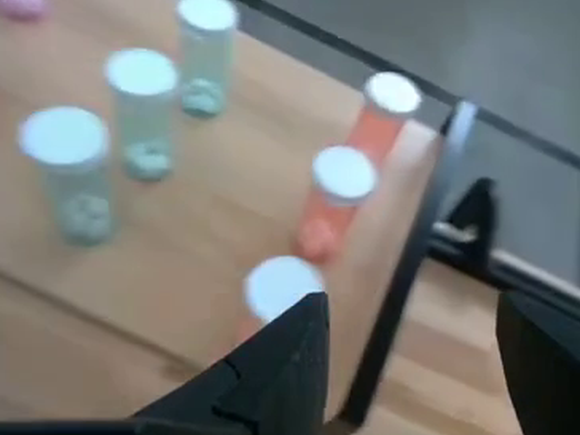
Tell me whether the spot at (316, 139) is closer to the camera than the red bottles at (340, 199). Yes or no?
no

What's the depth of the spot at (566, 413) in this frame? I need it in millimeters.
71 millimeters

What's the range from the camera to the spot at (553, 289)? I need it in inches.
18 inches

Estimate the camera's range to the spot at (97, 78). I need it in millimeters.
292 millimeters

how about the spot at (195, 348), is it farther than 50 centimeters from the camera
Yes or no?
no

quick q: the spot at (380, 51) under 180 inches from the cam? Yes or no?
yes

